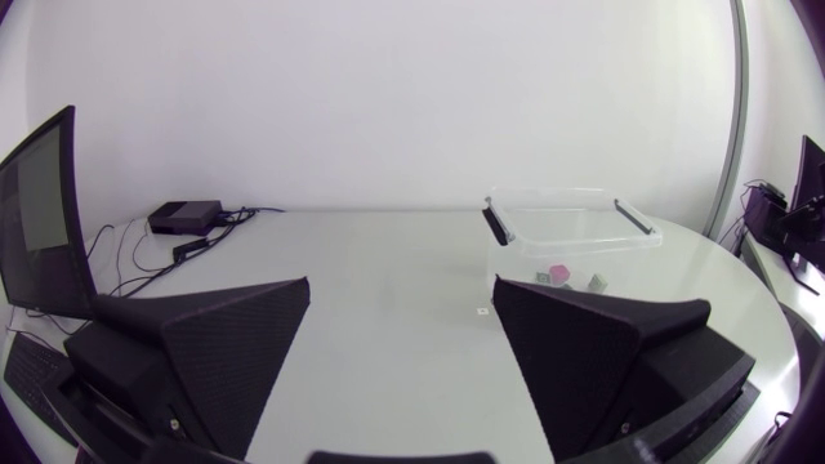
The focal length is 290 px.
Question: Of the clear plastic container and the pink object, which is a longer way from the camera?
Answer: The clear plastic container

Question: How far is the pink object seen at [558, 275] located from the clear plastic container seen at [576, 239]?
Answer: 22.1cm

